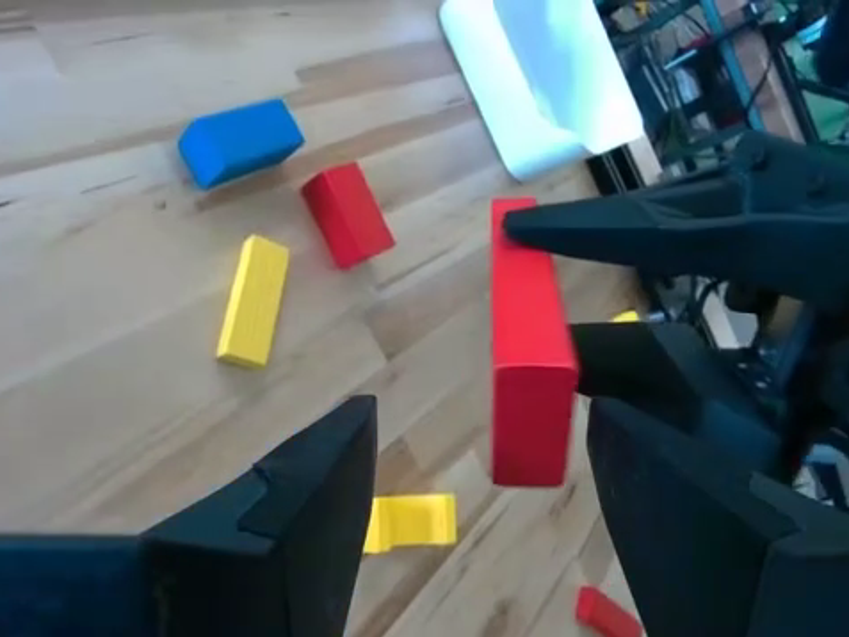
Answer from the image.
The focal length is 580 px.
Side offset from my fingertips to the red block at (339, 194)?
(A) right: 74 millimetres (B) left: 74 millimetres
B
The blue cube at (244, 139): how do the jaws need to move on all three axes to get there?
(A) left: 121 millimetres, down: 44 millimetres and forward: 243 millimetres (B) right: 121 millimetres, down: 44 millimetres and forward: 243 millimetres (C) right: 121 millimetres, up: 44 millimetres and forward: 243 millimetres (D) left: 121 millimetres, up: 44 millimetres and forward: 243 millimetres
D
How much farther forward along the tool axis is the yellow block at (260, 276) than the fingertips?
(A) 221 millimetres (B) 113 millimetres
A
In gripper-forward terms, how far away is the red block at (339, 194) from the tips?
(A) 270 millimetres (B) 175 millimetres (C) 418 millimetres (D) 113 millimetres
A
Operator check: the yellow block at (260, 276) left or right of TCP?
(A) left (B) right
A
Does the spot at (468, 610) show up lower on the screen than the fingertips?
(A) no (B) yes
B
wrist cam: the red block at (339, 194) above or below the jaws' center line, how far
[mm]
Up: 9 millimetres
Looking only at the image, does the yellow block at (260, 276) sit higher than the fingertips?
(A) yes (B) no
A
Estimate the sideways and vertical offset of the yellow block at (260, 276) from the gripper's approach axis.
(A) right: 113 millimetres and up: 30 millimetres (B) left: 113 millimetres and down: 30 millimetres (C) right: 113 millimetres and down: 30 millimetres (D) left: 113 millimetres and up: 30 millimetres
B
